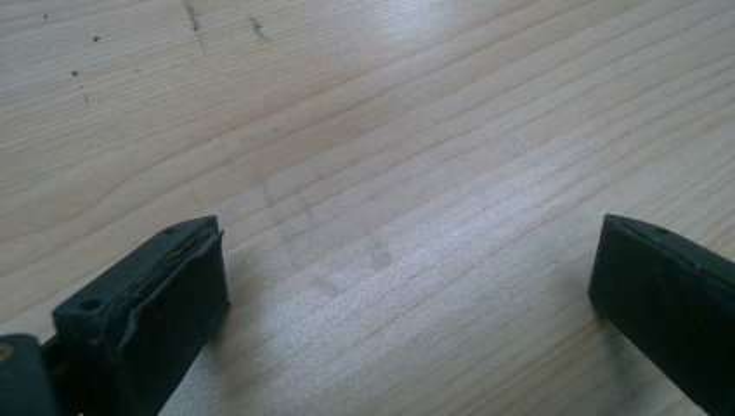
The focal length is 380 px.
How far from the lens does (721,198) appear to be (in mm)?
109

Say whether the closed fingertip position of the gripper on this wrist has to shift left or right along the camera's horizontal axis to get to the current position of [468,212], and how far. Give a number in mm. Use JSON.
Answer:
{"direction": "right", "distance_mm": 19}

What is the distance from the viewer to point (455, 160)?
0.377 feet

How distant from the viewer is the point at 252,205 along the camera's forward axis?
10.8cm

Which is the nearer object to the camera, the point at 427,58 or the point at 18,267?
the point at 18,267

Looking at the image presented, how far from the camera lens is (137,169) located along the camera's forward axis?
0.373ft

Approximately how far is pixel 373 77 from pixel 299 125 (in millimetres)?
32

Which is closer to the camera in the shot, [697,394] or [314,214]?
[697,394]

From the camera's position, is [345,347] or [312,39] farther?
[312,39]

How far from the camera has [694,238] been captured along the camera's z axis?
0.10 m

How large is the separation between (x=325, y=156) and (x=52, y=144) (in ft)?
0.28

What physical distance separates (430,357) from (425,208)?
0.04m

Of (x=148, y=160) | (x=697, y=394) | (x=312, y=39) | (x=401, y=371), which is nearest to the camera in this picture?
(x=697, y=394)

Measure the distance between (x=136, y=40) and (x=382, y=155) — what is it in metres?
0.10

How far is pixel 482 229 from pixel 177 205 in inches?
3.45

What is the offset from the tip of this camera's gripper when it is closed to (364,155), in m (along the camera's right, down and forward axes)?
(-0.011, -0.023, 0.003)

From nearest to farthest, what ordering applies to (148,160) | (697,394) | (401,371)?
(697,394), (401,371), (148,160)

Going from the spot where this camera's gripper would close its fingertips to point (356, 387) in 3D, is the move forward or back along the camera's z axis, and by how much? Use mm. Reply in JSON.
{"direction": "back", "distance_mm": 25}

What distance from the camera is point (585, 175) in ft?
0.37

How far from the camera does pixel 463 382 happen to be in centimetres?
8.8

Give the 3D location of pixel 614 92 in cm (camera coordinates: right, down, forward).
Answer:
(8.5, -3.9, 12.7)

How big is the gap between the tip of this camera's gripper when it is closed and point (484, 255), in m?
0.03

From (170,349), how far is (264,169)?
6.1 centimetres

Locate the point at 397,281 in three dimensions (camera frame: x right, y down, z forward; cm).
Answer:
(0.8, 2.0, 9.8)

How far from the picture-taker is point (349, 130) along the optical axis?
0.12 metres

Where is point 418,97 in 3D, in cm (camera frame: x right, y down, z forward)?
(1.8, -3.7, 12.6)

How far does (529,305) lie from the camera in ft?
0.31
